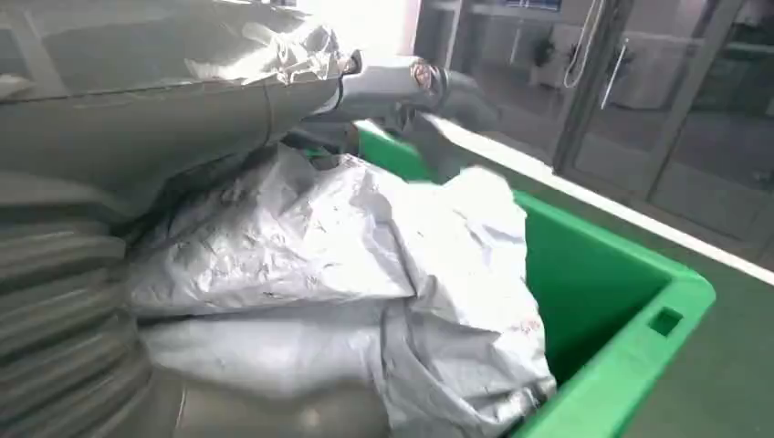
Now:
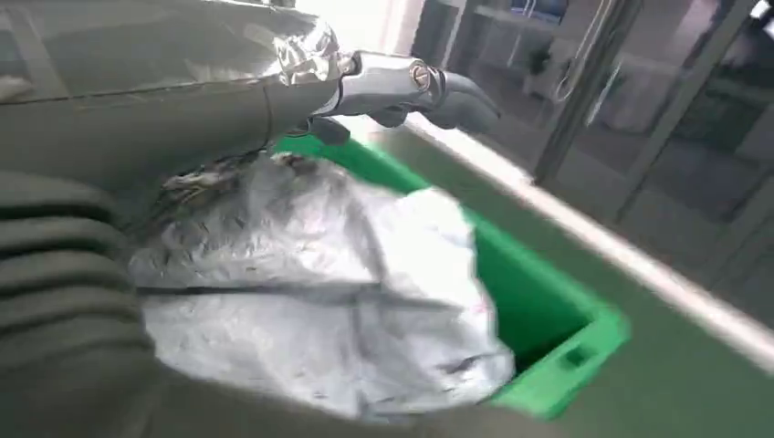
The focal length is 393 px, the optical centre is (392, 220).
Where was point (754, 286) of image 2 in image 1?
out of view
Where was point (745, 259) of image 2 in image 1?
out of view
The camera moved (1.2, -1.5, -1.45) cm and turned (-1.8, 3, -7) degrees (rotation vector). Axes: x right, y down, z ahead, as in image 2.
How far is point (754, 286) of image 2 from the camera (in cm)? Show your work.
Same point in image 1: out of view, so can't triangulate
Estimated depth ≈ 204.6 cm
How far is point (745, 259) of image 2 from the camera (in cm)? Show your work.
Same point in image 1: out of view, so can't triangulate
Estimated depth ≈ 207.4 cm
